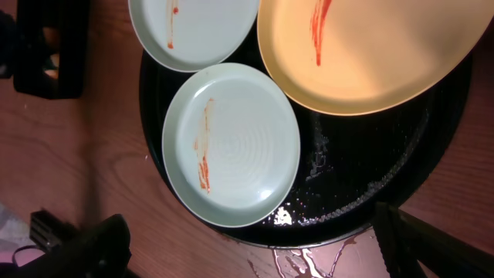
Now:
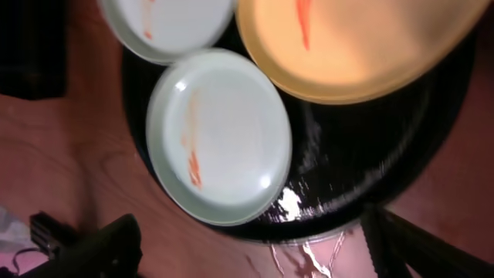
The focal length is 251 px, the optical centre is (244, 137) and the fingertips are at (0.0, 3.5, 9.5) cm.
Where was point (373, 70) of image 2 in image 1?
[383, 87]
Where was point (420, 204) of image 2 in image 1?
[419, 213]
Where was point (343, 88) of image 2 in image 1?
[352, 103]
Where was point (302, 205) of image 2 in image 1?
[307, 214]
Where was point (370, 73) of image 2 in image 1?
[379, 90]
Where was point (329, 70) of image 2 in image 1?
[340, 86]
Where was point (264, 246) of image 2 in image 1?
[267, 251]
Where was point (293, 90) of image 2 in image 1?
[305, 104]
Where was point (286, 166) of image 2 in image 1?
[294, 174]
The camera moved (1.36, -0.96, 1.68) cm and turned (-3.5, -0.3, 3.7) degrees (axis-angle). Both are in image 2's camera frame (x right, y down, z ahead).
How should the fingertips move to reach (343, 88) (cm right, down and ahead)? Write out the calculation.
Match in image 1: (352, 103)
Lens distortion: small
With the camera's turn undone = (352, 103) rotated by (3.5, 0.3, -3.7) degrees = (352, 80)
Shift in x = 352 - 343 = 9 px, too small to triangulate
Depth by eye ≈ 20.7 cm
Right of the camera = (x - centre x) * depth / focal length = (343 - 244) * 20.7 / 251 = 8.2 cm
Down from the camera = (y - centre y) * depth / focal length = (88 - 137) * 20.7 / 251 = -4.0 cm
From the fingertips = (right, down, depth) - fingertips = (8.2, -4.0, 20.7) - (0.0, 3.5, 9.5) = (8.2, -7.5, 11.2) cm
Is that point where the fingertips would close? no
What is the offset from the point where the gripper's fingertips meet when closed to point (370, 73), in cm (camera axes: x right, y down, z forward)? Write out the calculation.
Match in image 1: (379, 90)
Lens distortion: small
With the camera's turn undone = (379, 90) rotated by (3.5, 0.3, -3.7) degrees = (379, 65)
Shift in x = 379 - 370 = 9 px, too small to triangulate
Depth by eye ≈ 19.7 cm
Right of the camera = (x - centre x) * depth / focal length = (370 - 244) * 19.7 / 251 = 9.9 cm
Down from the camera = (y - centre y) * depth / focal length = (73 - 137) * 19.7 / 251 = -5.0 cm
From the fingertips = (right, down, depth) - fingertips = (9.9, -5.0, 19.7) - (0.0, 3.5, 9.5) = (9.9, -8.5, 10.2) cm
Is that point where the fingertips would close? no
